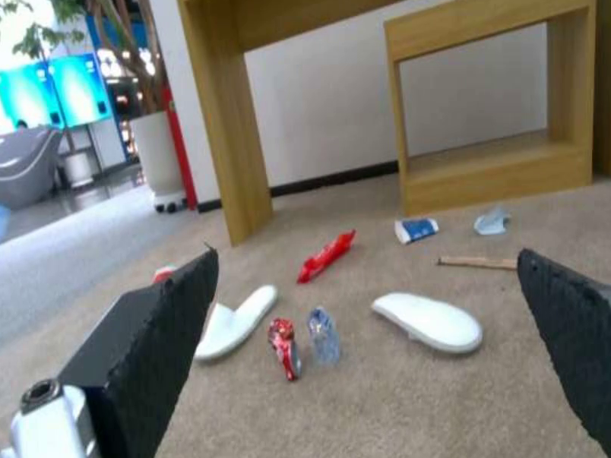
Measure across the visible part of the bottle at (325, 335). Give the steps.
True size ≈ 5.8 cm
Edges: (310, 338), (338, 333)
Apparent size = √((338 - 310)² + (338 - 333)²) = 28 px
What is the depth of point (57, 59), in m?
6.29
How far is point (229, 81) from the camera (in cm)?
150.5
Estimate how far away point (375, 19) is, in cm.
175.0
